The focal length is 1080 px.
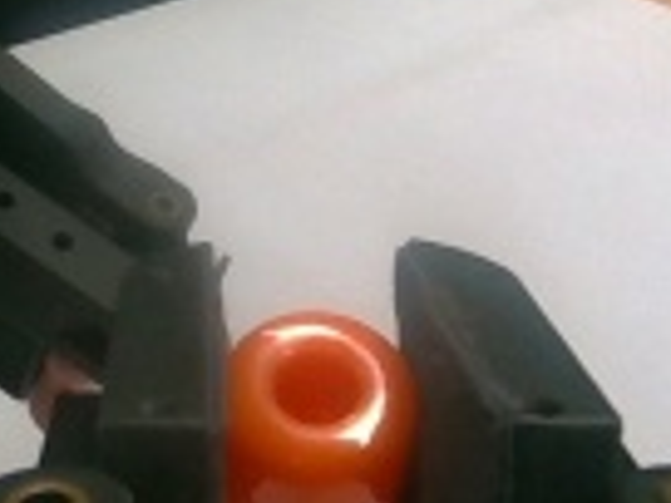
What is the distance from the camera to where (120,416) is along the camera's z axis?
0.067m

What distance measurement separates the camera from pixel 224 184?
40.1cm

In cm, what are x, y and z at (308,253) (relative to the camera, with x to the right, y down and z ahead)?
(-1.0, 0.1, 36.2)

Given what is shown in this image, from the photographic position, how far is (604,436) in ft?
0.230

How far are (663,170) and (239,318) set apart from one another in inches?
6.48

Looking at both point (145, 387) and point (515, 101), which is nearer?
point (145, 387)

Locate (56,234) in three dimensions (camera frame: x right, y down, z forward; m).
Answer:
(-0.040, -0.002, 0.149)

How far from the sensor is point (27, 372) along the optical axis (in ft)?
0.553

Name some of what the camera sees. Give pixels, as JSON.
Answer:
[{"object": "stamp", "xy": [313, 500]}]

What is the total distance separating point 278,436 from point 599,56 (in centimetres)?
42.4

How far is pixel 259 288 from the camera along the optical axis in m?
0.348

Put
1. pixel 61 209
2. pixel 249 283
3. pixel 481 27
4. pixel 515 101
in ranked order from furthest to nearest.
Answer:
pixel 481 27
pixel 515 101
pixel 249 283
pixel 61 209

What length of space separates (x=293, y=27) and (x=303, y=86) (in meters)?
0.061

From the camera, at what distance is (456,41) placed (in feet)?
1.621

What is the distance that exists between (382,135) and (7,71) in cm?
28.0

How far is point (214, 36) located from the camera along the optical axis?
51.5 centimetres

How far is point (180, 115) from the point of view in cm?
45.0

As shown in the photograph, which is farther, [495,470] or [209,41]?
[209,41]
